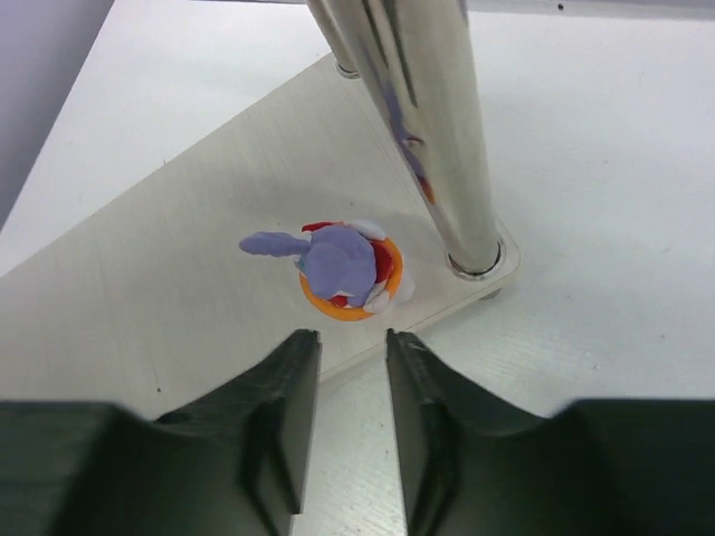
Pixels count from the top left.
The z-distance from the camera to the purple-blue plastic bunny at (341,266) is 18.2 centimetres.
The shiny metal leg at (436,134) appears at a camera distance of 11.3 centimetres.
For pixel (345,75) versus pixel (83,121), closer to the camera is pixel (345,75).
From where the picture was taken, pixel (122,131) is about 45.7 centimetres away.
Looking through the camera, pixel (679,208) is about 26.5 centimetres away.
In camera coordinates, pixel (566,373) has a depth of 26.1 centimetres.
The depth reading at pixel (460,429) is 6.5 centimetres.
